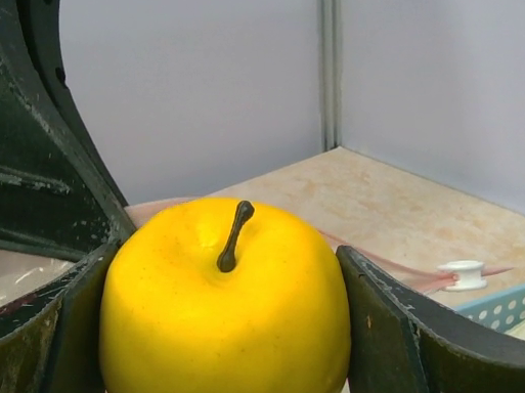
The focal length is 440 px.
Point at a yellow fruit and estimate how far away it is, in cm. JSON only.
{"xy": [226, 341], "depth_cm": 9.8}
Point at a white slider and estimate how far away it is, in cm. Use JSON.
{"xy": [468, 269], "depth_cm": 51.6}
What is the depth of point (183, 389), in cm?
9.6
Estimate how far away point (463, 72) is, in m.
0.652
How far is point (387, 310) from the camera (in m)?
0.099
